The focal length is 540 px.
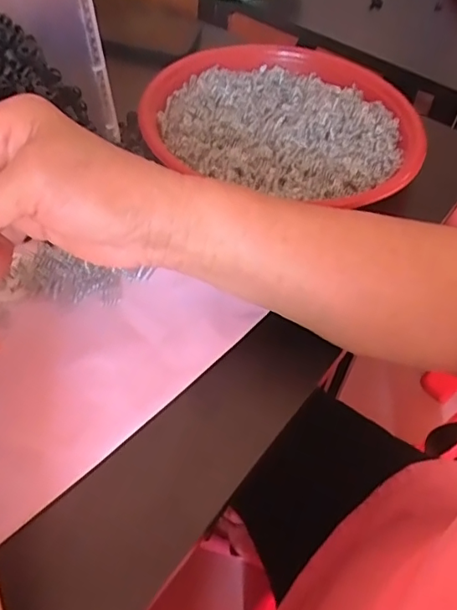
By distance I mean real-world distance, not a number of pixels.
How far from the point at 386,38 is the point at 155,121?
44.3 cm

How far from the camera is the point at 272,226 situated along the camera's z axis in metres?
0.287

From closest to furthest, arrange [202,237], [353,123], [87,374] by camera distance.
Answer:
[202,237] < [87,374] < [353,123]

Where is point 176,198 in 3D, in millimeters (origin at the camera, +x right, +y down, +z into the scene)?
(-26, -54, 273)

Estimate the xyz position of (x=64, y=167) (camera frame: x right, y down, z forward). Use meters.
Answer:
(-0.074, -0.062, 0.245)

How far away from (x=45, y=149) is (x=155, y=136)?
20.0 cm

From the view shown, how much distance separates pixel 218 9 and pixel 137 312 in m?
0.514

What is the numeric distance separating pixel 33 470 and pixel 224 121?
1.033 ft

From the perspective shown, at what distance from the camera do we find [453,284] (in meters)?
0.303

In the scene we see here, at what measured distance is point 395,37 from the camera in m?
0.733

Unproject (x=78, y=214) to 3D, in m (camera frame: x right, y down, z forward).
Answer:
(-0.071, -0.043, 0.256)

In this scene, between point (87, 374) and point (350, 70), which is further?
point (350, 70)

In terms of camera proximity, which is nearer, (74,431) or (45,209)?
(45,209)

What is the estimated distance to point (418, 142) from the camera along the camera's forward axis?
0.466 meters

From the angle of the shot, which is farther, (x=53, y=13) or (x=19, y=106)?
(x=53, y=13)

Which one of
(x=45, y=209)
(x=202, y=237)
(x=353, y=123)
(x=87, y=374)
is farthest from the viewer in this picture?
(x=353, y=123)

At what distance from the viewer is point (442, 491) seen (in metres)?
0.416

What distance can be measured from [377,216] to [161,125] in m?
0.225

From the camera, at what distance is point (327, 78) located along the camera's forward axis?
52.9 centimetres

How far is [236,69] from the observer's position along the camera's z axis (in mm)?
540

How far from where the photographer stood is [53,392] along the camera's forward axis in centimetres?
30.9

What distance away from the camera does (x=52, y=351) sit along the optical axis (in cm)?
32.5

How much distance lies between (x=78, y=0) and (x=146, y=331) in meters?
0.227
